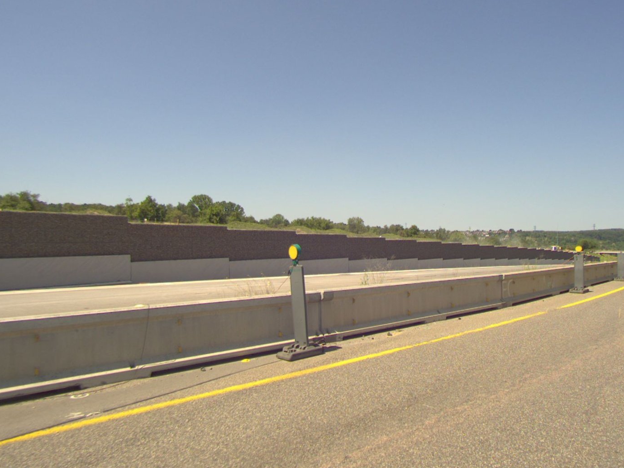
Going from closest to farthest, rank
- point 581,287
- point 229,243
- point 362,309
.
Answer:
point 362,309 < point 581,287 < point 229,243

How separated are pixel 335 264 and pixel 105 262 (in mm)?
28919

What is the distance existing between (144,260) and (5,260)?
977cm

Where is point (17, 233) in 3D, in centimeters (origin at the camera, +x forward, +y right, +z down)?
(3074, -1970, -1)

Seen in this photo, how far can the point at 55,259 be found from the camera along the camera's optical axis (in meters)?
32.2

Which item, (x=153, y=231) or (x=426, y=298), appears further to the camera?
(x=153, y=231)

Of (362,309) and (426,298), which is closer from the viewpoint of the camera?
(362,309)

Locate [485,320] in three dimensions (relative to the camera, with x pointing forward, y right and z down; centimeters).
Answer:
(881, 346, 166)

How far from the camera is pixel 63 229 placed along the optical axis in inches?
1295

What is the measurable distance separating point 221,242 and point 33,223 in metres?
16.0

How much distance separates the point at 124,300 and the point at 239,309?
18.3 metres

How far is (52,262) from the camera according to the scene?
105ft

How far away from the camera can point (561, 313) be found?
31.0ft

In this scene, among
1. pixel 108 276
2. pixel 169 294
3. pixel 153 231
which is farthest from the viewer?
pixel 153 231

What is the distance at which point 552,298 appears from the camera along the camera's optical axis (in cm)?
1246

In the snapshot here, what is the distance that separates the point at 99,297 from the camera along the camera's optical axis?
936 inches

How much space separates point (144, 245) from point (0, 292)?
12388 mm

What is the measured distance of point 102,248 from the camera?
3494cm

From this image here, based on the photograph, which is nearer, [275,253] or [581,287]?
[581,287]

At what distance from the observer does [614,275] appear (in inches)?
762

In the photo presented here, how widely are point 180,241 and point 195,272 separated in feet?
9.96

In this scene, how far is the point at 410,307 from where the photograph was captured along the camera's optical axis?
8457 millimetres

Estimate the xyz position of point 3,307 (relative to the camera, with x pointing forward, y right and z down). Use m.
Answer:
(19.77, -13.30, 3.04)
